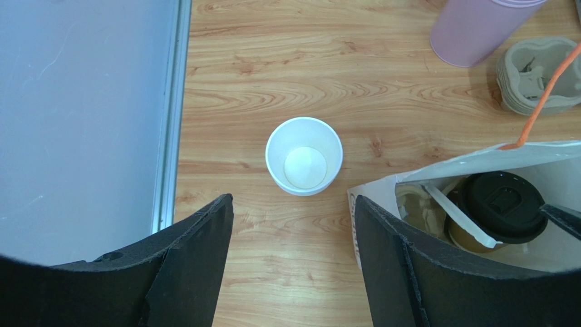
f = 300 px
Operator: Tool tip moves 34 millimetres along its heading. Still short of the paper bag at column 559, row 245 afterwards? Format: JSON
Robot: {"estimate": true}
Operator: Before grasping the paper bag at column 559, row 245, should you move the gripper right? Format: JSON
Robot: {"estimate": true}
